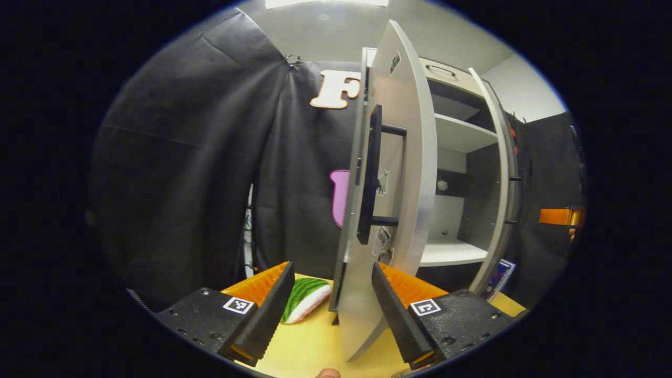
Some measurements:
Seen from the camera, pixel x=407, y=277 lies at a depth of 10 centimeters.
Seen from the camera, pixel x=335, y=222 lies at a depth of 75 centimeters.
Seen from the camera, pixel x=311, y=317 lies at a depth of 41 centimeters.
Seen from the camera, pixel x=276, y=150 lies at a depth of 71 centimeters.
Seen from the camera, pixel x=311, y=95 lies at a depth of 72 centimeters.
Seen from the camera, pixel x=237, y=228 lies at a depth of 58 centimeters.
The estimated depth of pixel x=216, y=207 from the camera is 46 centimeters.
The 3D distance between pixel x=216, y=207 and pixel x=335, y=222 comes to 50 centimeters.
